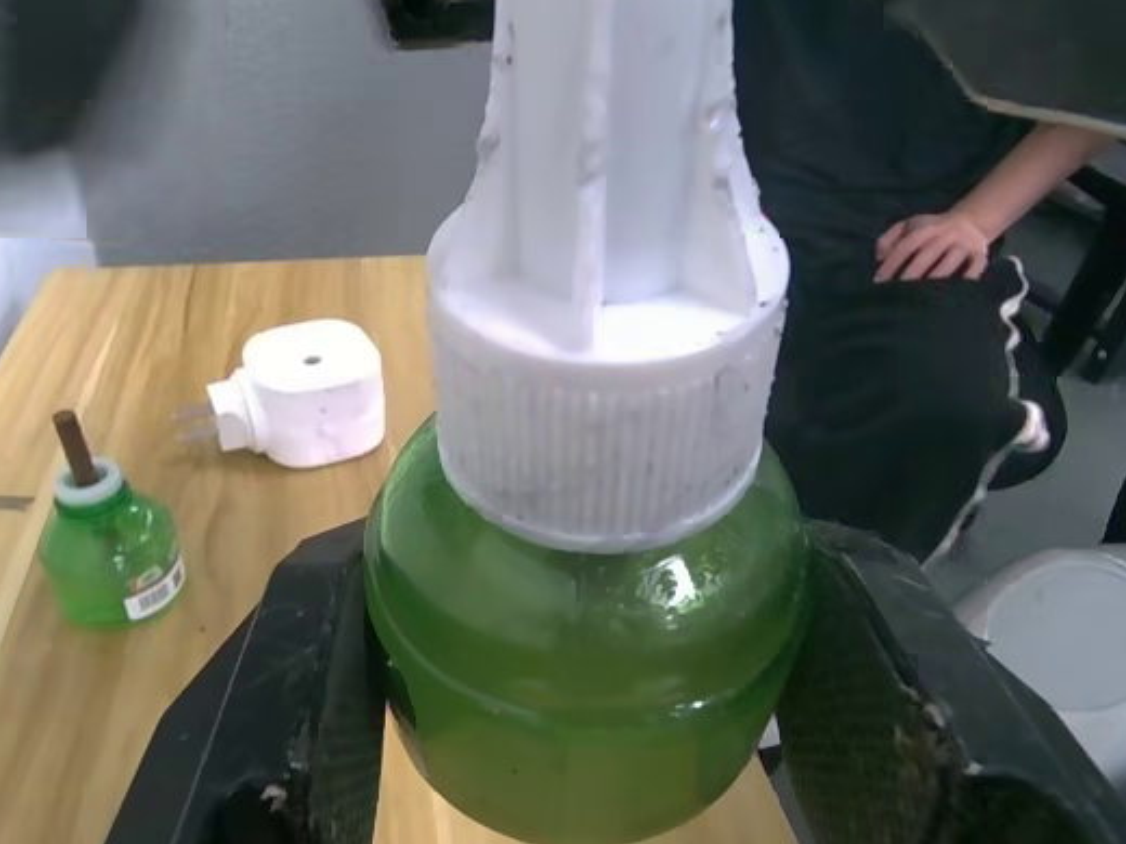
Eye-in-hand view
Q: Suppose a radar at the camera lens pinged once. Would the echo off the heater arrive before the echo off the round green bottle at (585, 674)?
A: No
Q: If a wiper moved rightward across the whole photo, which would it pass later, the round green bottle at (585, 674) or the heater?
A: The round green bottle
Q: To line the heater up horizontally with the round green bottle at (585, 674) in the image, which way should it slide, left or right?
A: Right
